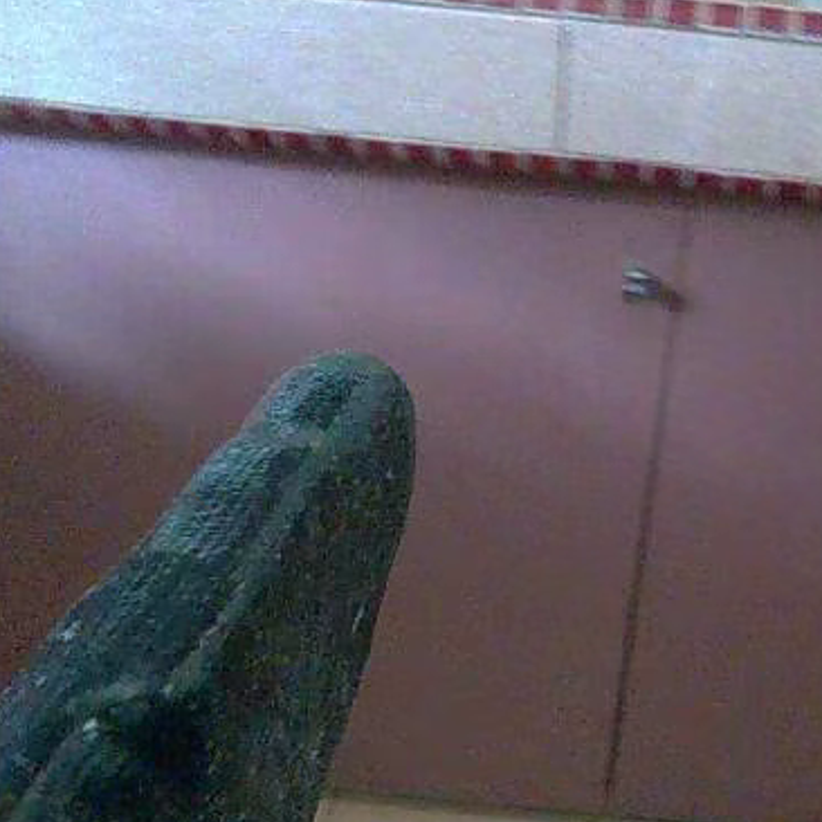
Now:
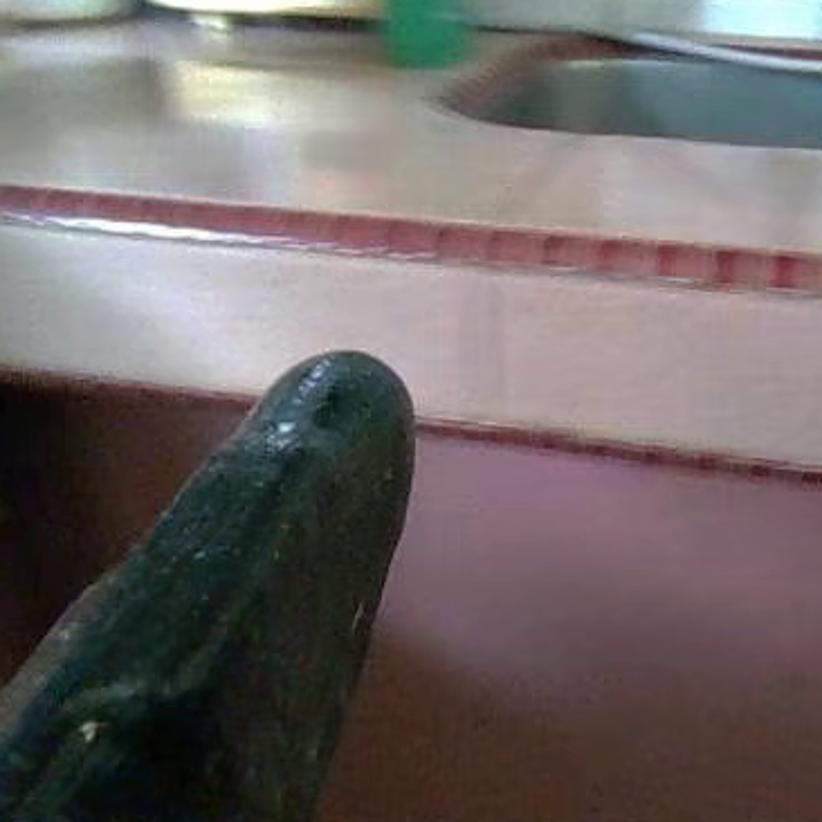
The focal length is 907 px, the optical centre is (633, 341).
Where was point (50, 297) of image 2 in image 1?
out of view
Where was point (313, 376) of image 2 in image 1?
on the gripper
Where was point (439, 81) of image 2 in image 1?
out of view
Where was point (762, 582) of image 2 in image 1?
[269, 268]
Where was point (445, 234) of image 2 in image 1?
out of view
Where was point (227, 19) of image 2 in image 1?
out of view
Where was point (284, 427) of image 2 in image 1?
on the gripper
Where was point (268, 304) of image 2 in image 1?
out of view
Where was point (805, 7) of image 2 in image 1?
out of view
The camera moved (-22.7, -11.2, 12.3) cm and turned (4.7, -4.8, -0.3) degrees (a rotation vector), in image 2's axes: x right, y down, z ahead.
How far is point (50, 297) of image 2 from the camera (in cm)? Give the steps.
In image 1: out of view, so can't triangulate
Estimated depth ≈ 33.5 cm
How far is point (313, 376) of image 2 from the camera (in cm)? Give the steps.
In image 1: it moves with the camera, so can't triangulate
Estimated depth ≈ 9.1 cm
